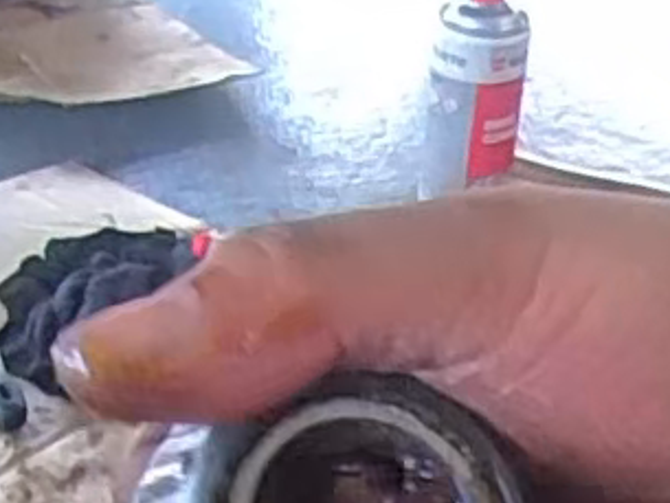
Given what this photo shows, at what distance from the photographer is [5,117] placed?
44.28 inches

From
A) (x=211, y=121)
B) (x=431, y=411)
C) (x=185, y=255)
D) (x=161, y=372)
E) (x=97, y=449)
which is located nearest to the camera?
(x=161, y=372)

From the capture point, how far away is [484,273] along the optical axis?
0.572ft

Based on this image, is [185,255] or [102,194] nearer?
[185,255]

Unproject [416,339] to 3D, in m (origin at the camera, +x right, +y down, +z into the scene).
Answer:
(0.011, 0.012, 0.169)

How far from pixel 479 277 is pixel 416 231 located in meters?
0.01

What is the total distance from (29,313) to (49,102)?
31.4 cm

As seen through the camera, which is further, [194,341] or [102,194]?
[102,194]

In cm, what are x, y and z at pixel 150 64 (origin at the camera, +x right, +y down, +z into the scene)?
(-18.1, -18.3, 124.7)

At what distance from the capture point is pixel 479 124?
901 mm

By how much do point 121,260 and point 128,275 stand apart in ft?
0.05

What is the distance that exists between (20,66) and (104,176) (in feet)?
0.77

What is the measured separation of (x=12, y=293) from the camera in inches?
35.86

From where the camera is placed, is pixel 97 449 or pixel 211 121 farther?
pixel 211 121

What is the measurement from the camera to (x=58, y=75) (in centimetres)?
122.5

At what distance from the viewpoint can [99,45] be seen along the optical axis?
131.1 cm

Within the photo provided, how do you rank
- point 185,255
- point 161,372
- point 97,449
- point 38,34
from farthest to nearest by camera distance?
1. point 38,34
2. point 185,255
3. point 97,449
4. point 161,372

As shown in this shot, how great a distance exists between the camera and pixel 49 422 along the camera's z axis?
78.8 cm

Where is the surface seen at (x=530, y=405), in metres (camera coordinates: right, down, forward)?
(0.026, 0.021, 0.177)

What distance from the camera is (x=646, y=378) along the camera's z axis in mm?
180

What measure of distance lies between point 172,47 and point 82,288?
477 millimetres

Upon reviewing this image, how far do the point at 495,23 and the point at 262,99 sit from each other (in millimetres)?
370

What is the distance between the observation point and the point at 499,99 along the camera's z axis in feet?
2.92
